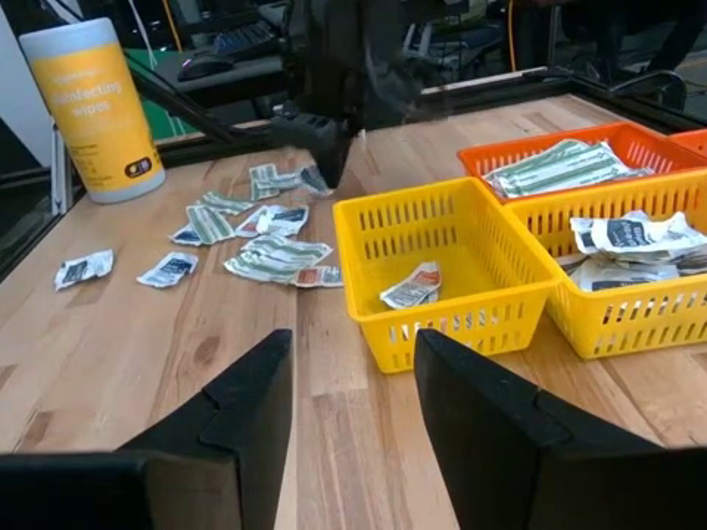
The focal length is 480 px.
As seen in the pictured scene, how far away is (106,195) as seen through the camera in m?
0.61

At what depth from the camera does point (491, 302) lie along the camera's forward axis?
0.26 m

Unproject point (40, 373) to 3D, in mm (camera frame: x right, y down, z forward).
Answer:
(-232, 80, 335)

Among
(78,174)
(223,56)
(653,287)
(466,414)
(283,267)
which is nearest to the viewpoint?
(466,414)

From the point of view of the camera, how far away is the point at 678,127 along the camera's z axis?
0.53m

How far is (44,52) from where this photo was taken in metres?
0.52

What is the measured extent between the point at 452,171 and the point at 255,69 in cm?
62.8

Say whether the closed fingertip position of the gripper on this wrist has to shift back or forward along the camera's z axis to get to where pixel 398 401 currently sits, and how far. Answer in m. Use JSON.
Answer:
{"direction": "forward", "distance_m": 0.164}

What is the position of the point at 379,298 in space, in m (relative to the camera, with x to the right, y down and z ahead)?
(0.018, 0.025, 0.361)

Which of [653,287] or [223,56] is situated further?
[223,56]

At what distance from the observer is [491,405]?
7.1cm

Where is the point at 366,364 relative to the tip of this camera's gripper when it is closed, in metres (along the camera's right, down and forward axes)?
(0.006, 0.043, 0.193)

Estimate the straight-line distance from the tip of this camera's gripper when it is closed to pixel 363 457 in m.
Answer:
0.16

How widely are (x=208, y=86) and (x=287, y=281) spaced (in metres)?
0.75

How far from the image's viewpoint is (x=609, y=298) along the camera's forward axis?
248mm

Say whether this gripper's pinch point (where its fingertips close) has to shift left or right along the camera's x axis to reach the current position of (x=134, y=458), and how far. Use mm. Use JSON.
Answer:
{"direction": "left", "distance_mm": 18}

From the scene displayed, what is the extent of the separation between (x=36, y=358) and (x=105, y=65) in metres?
0.37

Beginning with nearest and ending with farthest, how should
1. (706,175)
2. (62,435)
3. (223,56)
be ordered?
(62,435) → (706,175) → (223,56)

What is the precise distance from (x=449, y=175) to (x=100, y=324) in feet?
1.23

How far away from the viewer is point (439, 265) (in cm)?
38.2

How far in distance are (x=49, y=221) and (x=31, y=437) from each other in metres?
0.40

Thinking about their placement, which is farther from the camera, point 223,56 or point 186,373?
point 223,56

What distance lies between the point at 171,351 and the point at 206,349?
0.03 metres

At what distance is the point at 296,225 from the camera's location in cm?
47.5

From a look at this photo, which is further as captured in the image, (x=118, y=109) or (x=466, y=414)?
(x=118, y=109)

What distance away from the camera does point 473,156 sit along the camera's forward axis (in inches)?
16.98

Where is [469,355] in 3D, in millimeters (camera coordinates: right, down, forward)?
(21, 17, 91)
